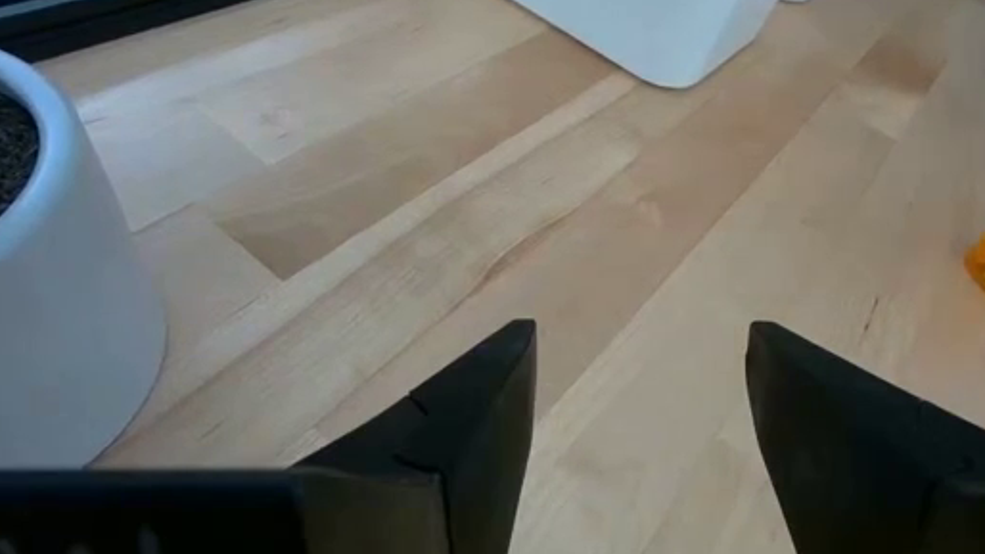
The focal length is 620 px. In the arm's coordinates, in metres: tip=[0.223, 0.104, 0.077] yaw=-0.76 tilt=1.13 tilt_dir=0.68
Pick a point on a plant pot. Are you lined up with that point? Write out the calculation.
Plant pot: pixel (68, 326)
Where the gripper would land if lowered straight down: (542, 523)
Error right in the picture ≈ -0.111 m
Error up in the picture ≈ 0.016 m
Picture right, in the arm's axes = (cos(yaw), sin(yaw)) = (cos(-0.76), sin(-0.76)) = (0.725, -0.689)
Picture up, in the arm's axes = (-sin(yaw), cos(yaw)) = (0.689, 0.725)
Move = error right * picture right + error up * picture up = -0.111 * (0.725, -0.689) + 0.016 * (0.689, 0.725) = (-0.069, 0.088) m
New position = tip + move = (0.223, 0.104) + (-0.069, 0.088) = (0.154, 0.192) m
Distance to move = sqrt((-0.069)^2 + 0.088^2) = 0.112 m
Lined up (within 0.02 m)? 0.112 >= 0.02, so no
